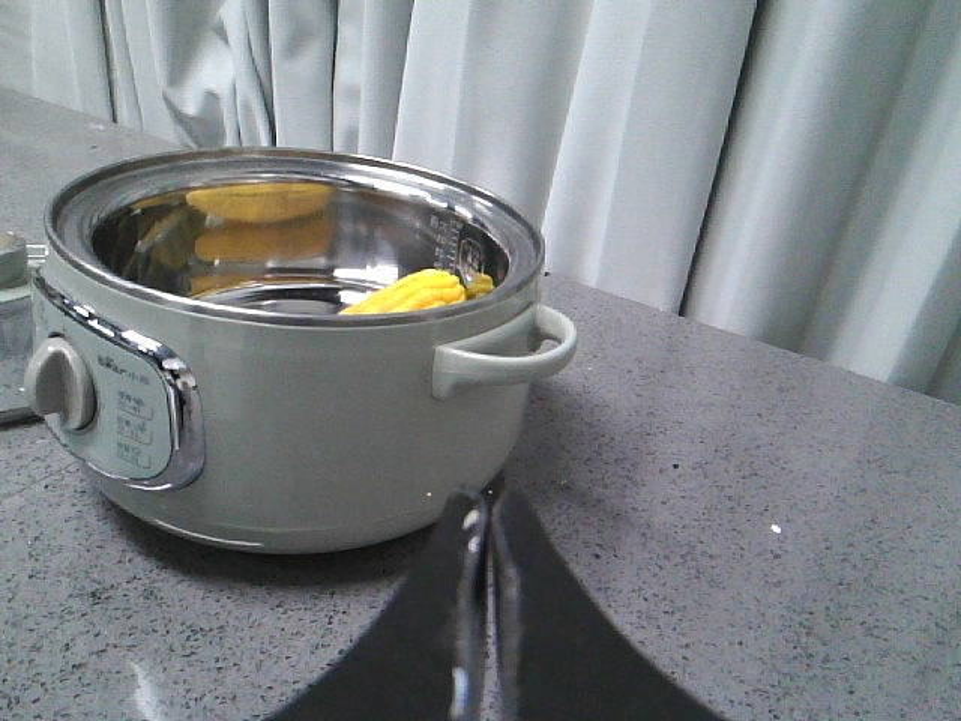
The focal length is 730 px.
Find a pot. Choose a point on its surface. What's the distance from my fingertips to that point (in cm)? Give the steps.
Where the fingertips would meet: pixel (490, 544), depth ≈ 11.7 cm
Pot: pixel (287, 376), depth ≈ 28.5 cm
Forward = object depth - fingertip depth = 28.5 - 11.7 = 16.8 cm
Right of the fingertips ≈ -7.8 cm
Down from the fingertips ≈ -2.0 cm
Straight-line distance = √(forward² + right² + down²) = √(16.8² + (-7.8)² + (-2.0)²) = 18.6 cm
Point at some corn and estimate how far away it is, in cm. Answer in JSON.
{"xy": [419, 292], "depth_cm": 41.3}
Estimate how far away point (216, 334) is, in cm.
27.8
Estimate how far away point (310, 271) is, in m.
0.496
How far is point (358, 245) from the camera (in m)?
0.494
